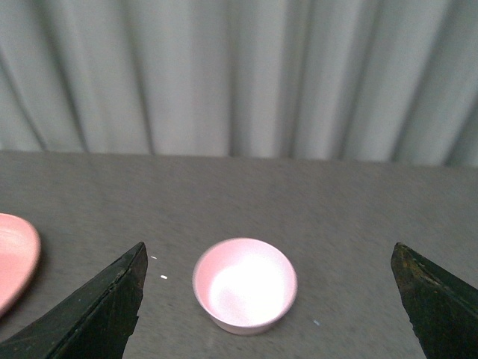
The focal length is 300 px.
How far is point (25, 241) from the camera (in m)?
0.429
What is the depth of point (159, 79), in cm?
56.4
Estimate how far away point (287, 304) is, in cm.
33.9
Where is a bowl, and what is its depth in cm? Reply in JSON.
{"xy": [244, 280], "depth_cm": 40.9}
